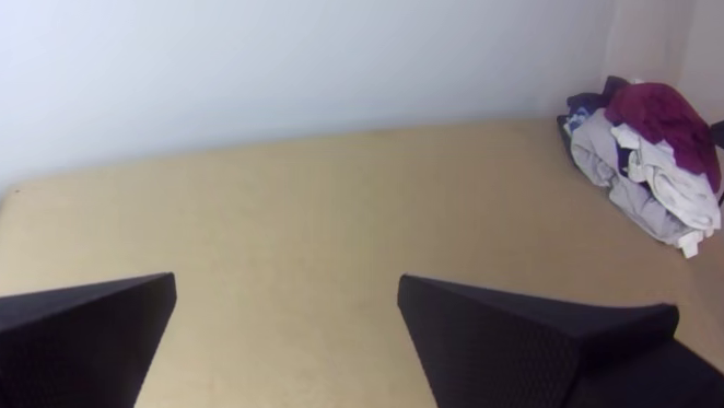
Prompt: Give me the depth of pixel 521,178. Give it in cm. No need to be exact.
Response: 56 centimetres

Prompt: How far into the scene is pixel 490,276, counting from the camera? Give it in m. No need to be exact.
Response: 0.39 metres

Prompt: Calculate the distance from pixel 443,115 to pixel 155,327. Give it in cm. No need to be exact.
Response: 73 centimetres

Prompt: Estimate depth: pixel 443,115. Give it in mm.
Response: 747 millimetres

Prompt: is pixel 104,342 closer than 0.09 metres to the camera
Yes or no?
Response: yes

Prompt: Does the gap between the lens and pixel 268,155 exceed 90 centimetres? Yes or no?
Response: no

